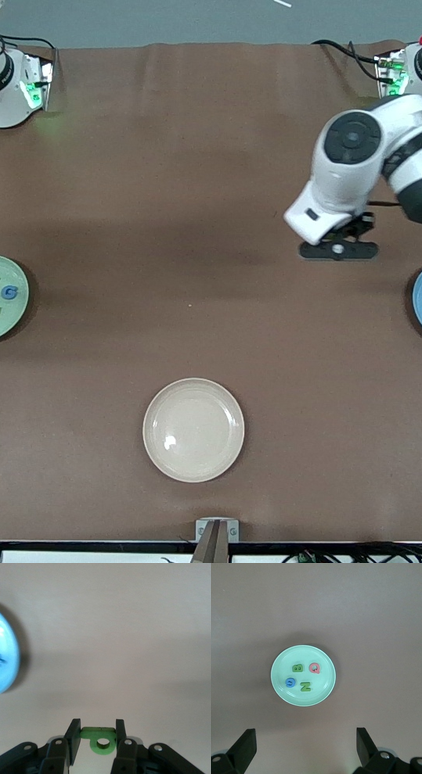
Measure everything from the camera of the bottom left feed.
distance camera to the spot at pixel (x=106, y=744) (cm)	15
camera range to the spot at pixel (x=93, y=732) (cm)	15
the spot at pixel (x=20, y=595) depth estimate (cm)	32
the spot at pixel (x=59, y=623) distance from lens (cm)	32
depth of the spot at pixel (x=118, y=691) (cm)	33
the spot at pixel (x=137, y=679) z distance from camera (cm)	32
